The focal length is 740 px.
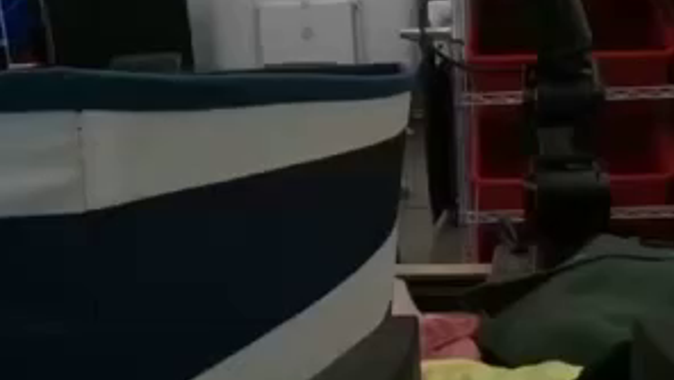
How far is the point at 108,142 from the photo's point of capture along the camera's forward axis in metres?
0.167

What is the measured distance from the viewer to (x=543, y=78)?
2.362 feet

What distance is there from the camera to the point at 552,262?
73.7cm

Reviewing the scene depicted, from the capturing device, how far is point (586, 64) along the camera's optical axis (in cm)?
70.0

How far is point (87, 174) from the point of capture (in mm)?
166

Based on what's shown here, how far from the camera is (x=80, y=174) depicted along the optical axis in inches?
6.53

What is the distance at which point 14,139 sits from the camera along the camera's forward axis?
0.163 m

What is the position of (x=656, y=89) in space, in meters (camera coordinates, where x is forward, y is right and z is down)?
(1.947, 0.888, -0.282)

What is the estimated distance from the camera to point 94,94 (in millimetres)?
165

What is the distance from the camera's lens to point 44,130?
0.162m
